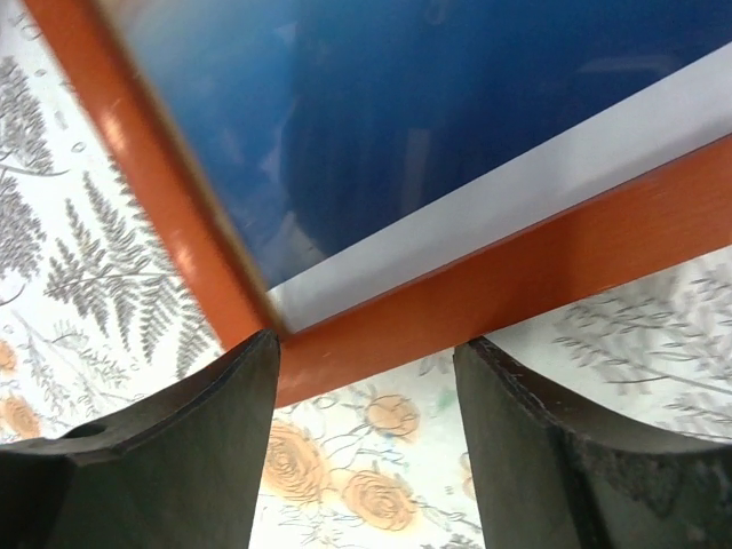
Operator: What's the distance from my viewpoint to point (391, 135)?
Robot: 13.8 cm
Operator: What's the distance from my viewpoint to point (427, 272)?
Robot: 14.7 cm
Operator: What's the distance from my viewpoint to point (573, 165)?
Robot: 12.2 cm
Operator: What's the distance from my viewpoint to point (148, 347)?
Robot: 21.1 cm
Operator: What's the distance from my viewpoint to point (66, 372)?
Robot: 24.1 cm
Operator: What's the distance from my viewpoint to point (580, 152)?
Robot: 12.1 cm
